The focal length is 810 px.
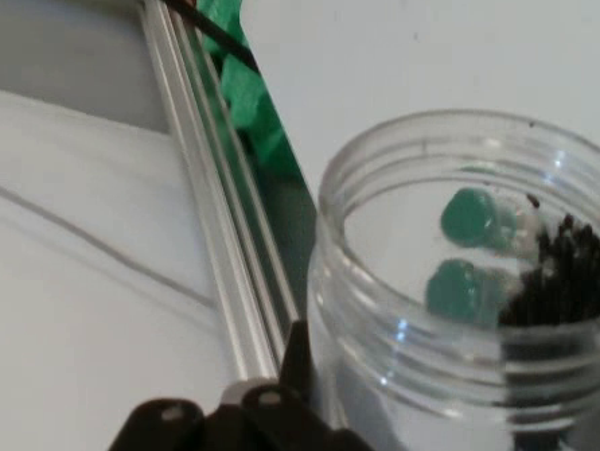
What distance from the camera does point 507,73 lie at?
21.35 inches

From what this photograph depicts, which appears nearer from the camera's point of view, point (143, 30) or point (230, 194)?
point (230, 194)

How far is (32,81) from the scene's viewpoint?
0.947 metres

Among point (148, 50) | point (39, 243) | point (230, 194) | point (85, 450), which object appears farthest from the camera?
point (148, 50)

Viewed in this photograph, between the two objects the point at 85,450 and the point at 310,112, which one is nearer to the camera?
the point at 85,450

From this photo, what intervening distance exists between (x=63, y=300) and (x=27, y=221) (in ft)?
0.314

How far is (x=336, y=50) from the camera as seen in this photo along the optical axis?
70.7cm

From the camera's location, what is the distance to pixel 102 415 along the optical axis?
698 mm

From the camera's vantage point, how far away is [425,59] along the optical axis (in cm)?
61.0

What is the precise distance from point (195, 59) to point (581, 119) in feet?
2.093

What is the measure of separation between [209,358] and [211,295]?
0.239 feet

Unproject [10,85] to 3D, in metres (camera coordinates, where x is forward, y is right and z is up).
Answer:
(0.918, -0.328, 0.159)

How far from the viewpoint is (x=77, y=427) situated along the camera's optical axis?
679 mm

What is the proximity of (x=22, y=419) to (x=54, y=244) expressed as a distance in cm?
19.6

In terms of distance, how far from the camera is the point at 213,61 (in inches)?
41.11

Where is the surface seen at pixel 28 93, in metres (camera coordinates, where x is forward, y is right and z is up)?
(0.927, -0.310, 0.151)

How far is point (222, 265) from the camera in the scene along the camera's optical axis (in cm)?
82.7
